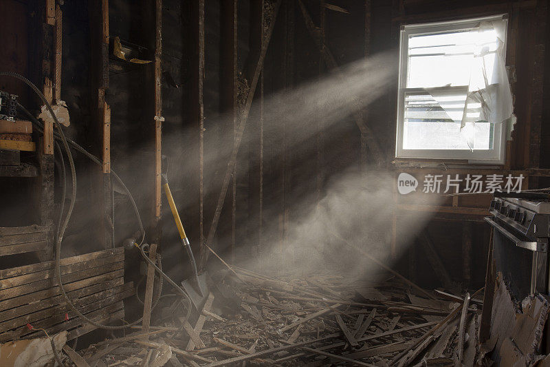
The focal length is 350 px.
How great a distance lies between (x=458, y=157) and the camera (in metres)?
4.57

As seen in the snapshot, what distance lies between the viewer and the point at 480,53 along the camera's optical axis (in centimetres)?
436

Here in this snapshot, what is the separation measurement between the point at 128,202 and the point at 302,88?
10.0 feet

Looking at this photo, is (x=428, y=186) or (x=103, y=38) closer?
(x=103, y=38)

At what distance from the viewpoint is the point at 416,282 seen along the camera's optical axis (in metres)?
4.78

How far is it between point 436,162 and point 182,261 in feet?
11.3

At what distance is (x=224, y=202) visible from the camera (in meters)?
4.68

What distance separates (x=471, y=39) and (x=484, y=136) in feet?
4.07

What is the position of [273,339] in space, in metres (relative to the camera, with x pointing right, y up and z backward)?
(-0.02, -1.43, -3.23)

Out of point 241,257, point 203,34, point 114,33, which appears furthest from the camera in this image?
point 241,257

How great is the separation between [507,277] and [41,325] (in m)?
3.28

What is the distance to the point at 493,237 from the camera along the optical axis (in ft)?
9.60

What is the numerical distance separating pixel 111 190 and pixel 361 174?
3.28m

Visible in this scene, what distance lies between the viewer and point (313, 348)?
3.09 meters

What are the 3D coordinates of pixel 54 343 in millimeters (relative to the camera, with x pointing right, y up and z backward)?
(-1503, -1093, -2387)

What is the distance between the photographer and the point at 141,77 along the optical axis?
3504 millimetres

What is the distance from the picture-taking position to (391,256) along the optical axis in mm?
4887

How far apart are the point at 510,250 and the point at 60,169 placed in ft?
11.1

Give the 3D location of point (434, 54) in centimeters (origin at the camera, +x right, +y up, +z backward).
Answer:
(210, 170, -461)

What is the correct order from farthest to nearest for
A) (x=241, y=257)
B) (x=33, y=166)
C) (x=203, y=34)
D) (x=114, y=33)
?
(x=241, y=257)
(x=203, y=34)
(x=114, y=33)
(x=33, y=166)

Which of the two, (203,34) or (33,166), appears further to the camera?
(203,34)

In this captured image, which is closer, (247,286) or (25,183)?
(25,183)

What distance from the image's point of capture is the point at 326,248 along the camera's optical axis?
5207 mm
